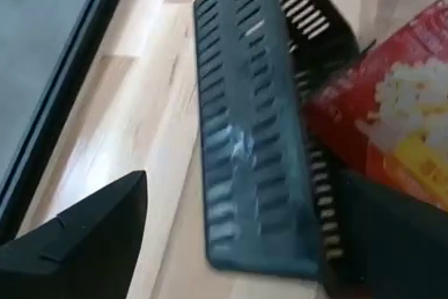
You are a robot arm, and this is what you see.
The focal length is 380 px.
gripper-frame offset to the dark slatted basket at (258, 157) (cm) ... right by 0.6 / up by 0.0 / forward by 1.8
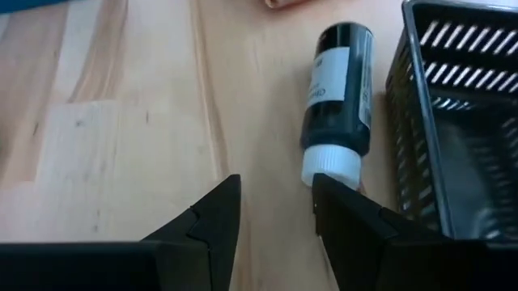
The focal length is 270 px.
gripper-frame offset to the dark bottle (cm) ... right by 3.0 / up by 3.5 / forward by 3.7
